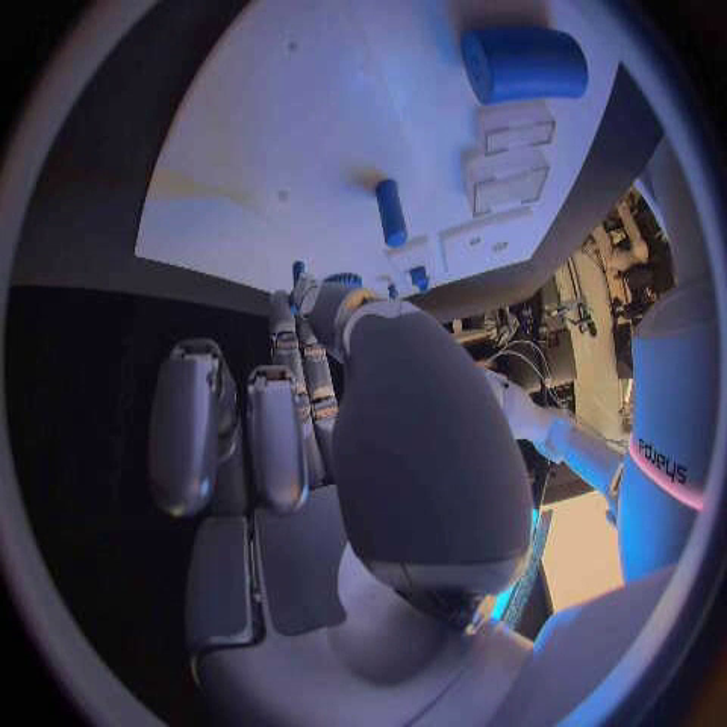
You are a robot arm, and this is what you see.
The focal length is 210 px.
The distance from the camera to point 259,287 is 0.239 meters.
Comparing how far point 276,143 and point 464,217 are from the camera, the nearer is point 276,143.
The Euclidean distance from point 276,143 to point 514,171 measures 0.164 meters.
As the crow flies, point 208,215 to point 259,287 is 0.126 meters.
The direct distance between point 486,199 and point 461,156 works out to 0.038 meters.
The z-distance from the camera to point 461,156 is 0.109 meters.
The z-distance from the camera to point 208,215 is 0.115 meters.
